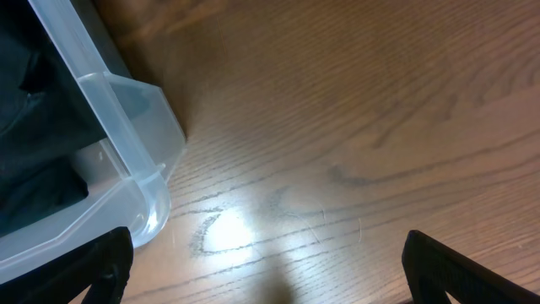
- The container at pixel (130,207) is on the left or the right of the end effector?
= left
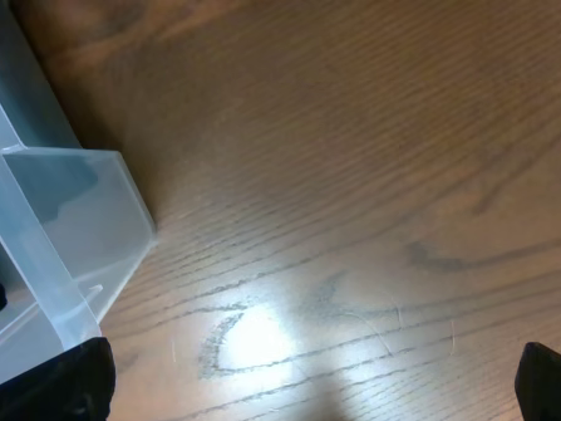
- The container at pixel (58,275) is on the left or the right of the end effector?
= left
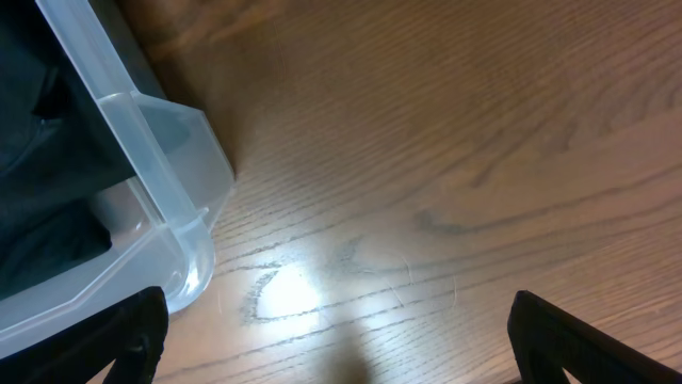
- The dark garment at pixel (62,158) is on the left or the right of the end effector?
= left
